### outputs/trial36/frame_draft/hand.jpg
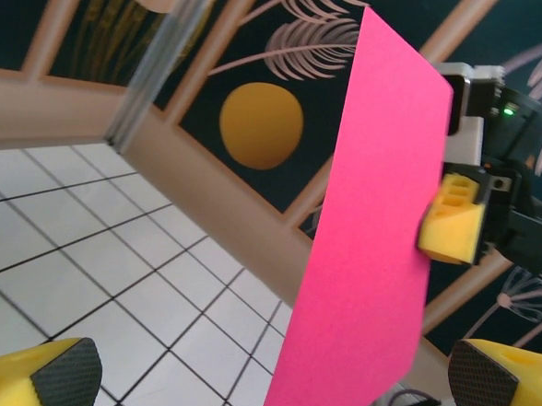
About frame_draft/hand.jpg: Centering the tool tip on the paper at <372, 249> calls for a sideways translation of 0.047 metres right.
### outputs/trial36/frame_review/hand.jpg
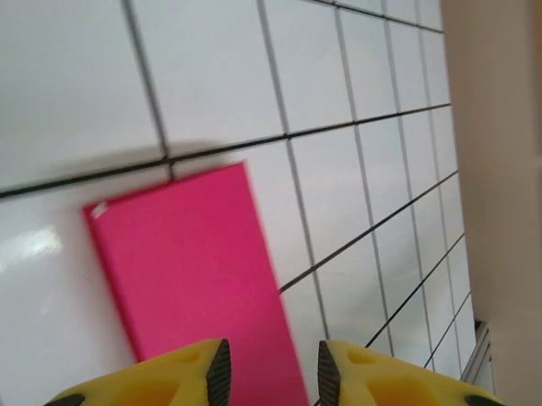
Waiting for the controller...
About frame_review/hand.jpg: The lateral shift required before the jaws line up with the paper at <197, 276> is 0.036 metres left.
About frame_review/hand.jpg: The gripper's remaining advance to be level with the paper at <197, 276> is 0.076 metres.
